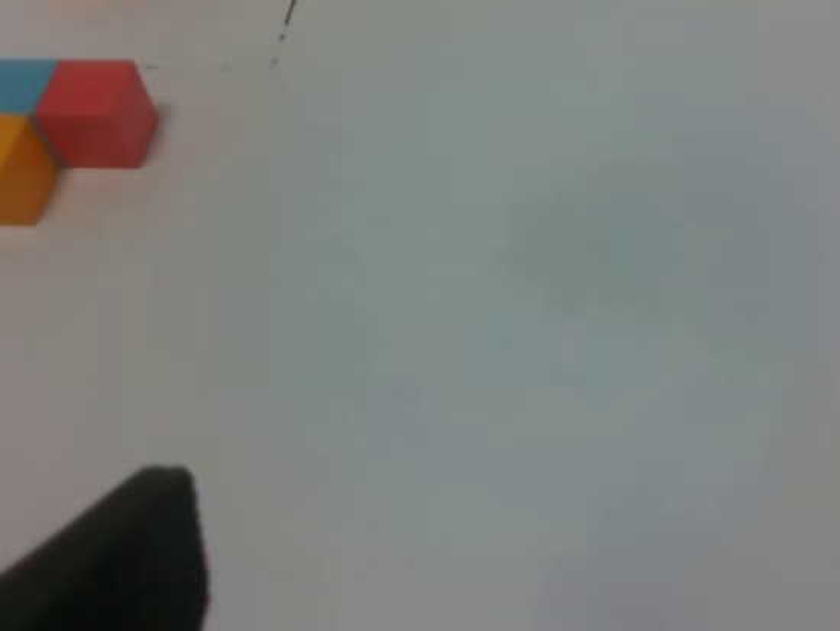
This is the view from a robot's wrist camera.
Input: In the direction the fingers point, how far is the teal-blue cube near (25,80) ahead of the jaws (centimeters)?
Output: 33.9 cm.
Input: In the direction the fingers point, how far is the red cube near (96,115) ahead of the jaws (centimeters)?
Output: 31.7 cm.
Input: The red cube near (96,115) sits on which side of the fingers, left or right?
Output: Left.
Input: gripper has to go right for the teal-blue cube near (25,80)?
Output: No.
